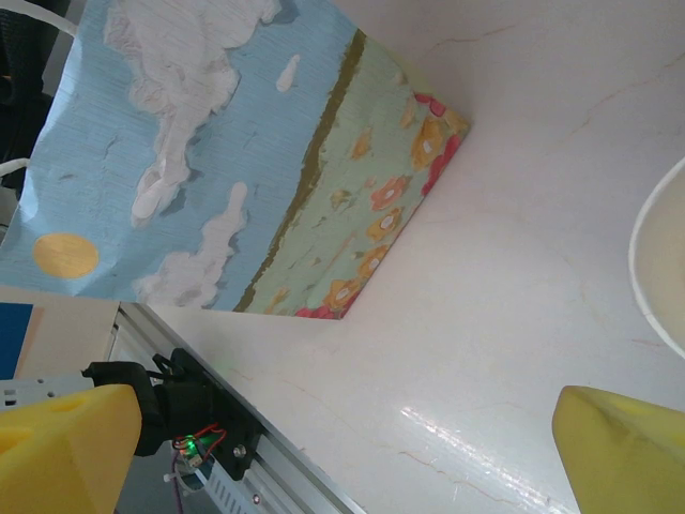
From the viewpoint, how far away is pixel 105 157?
0.185 metres

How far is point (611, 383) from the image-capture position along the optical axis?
10.18 inches

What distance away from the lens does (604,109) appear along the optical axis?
0.285 metres

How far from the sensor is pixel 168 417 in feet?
1.468

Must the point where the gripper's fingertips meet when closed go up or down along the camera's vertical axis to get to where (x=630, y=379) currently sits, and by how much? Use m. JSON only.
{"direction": "down", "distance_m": 0.041}

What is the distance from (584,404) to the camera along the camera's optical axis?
0.273 feet

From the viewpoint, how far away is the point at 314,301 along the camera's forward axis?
35.6 centimetres

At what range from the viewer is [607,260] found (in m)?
0.270

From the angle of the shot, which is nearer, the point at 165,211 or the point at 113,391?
the point at 113,391

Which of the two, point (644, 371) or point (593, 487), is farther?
point (644, 371)

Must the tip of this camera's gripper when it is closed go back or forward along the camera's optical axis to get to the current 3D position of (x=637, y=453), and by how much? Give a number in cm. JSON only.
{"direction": "back", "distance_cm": 2.5}

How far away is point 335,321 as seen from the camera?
0.410 metres

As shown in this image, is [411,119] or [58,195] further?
[411,119]

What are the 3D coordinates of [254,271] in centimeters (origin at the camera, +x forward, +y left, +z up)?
(28.5, 5.8, -1.0)

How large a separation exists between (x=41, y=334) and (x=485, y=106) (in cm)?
70.3

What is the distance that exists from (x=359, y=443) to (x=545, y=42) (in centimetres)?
36.2

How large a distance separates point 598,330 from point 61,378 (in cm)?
43.8

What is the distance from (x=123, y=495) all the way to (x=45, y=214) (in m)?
0.604

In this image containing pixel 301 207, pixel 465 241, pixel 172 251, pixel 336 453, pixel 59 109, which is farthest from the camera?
pixel 336 453

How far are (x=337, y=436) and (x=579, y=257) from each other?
25.6 centimetres

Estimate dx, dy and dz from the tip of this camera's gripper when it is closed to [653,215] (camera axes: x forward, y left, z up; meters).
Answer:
(0.045, -0.103, 0.047)

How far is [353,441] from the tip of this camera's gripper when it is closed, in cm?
31.1

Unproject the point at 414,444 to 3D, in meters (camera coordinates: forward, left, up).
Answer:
(0.337, -0.060, -0.151)

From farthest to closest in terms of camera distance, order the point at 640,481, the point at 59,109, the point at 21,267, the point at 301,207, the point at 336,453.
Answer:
the point at 336,453
the point at 301,207
the point at 21,267
the point at 59,109
the point at 640,481

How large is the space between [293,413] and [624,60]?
405 mm

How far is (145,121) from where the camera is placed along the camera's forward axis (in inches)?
7.23

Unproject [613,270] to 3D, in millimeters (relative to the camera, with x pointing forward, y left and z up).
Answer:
(267, -175, -9)
